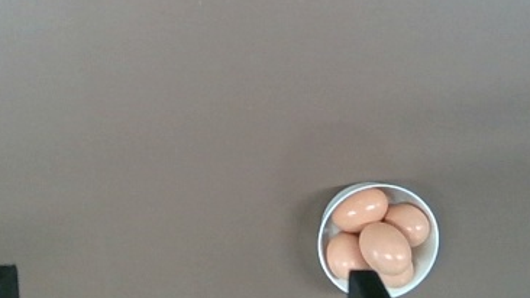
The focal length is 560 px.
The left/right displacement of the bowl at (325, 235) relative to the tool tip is 11.7 centimetres right.
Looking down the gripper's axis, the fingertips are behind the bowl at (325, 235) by 39.4 centimetres.
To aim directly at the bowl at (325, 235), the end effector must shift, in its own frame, down.
